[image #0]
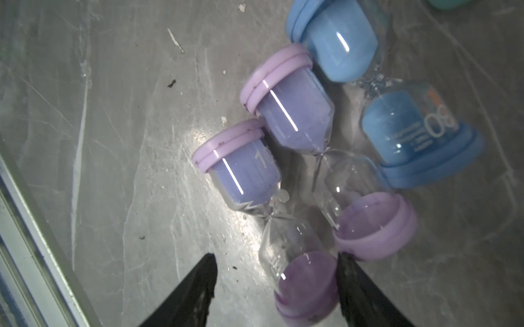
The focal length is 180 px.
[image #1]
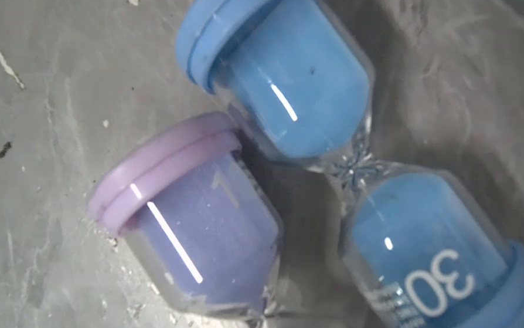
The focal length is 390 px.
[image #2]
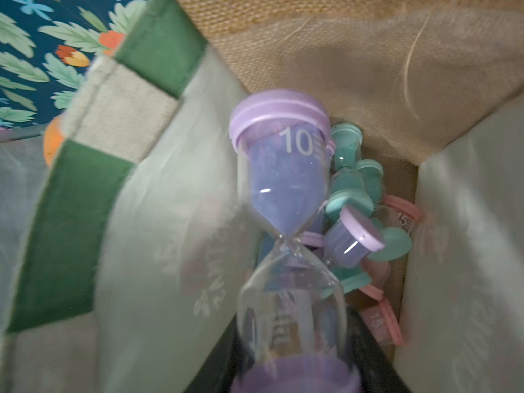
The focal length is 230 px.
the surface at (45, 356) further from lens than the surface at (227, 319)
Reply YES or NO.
NO

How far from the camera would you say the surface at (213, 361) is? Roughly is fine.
7 cm, roughly.

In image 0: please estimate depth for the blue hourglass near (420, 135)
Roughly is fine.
Roughly 8 cm.

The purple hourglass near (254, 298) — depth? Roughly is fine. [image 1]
It's 10 cm away.

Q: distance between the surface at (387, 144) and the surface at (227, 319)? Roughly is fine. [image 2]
Straight line: 22 cm.

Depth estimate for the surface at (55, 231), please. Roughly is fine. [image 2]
Somewhere near 11 cm.

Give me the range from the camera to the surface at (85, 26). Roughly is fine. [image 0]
Approximately 14 cm.

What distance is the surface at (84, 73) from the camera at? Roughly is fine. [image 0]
The depth is 14 cm.

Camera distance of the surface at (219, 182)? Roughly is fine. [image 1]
Maybe 10 cm.

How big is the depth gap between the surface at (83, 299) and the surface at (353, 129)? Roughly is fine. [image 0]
Roughly 4 cm farther from the camera.

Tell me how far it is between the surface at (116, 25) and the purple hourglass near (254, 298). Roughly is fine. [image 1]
That's roughly 10 cm.

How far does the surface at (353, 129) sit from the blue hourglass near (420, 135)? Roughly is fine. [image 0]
I get 4 cm.

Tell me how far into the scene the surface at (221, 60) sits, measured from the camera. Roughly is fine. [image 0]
I'd say 13 cm.

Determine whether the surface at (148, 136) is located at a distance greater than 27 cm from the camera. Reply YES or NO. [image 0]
NO

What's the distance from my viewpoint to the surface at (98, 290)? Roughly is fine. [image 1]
Somewhere near 14 cm.

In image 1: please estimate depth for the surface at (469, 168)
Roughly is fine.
The camera is 12 cm from the surface at (469, 168).

